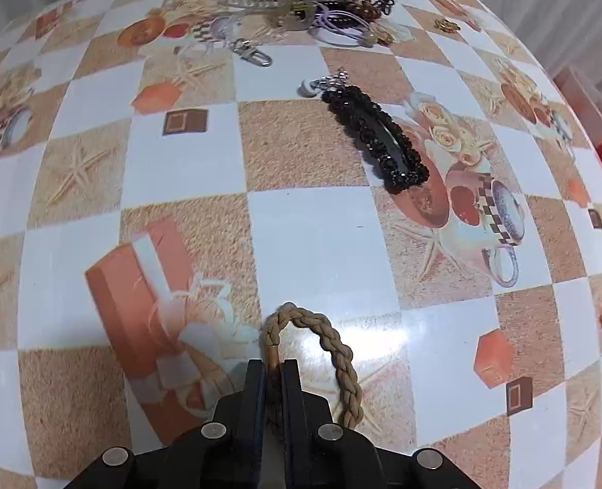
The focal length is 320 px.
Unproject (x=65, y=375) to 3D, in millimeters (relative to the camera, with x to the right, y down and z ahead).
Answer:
(-107, 57, 106)

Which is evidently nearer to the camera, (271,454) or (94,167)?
(271,454)

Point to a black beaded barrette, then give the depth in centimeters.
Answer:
[376,137], 16.6 centimeters

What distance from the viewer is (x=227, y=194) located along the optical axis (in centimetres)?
15.0

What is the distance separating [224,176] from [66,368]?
122 millimetres

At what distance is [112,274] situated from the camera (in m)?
0.127

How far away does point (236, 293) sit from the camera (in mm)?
133

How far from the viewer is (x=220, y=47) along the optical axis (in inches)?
7.71

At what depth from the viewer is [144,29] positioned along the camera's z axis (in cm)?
20.2

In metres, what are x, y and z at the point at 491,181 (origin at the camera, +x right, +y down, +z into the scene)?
(0.129, -0.046, 0.185)

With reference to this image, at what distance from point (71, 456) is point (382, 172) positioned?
0.214 metres

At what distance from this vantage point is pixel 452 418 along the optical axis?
0.412 feet

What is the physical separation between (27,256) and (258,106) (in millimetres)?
156

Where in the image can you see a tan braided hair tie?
[324, 343]

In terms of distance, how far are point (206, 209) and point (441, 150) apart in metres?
0.149

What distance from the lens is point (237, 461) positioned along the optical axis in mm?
64

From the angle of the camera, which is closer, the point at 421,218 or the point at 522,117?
the point at 421,218

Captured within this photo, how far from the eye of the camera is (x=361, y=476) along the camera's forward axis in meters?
0.056

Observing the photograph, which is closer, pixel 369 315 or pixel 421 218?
pixel 369 315
